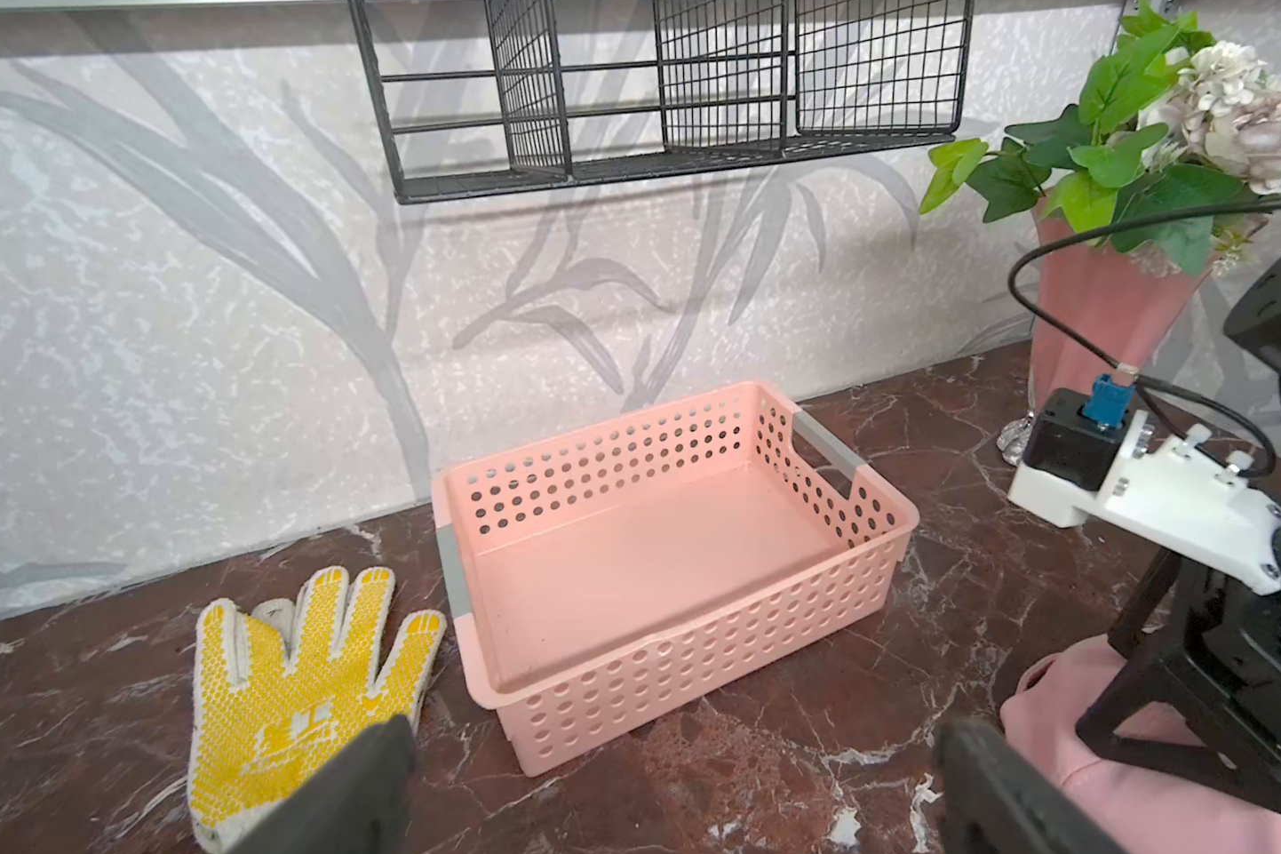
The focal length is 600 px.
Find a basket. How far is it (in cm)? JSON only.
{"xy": [654, 552], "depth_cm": 48.7}
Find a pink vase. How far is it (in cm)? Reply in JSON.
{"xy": [1122, 307], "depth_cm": 45.2}
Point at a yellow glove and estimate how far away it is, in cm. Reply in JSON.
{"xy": [293, 692], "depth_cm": 38.6}
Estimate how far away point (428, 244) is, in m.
0.49
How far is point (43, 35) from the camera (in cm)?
35.7
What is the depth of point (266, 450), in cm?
51.2
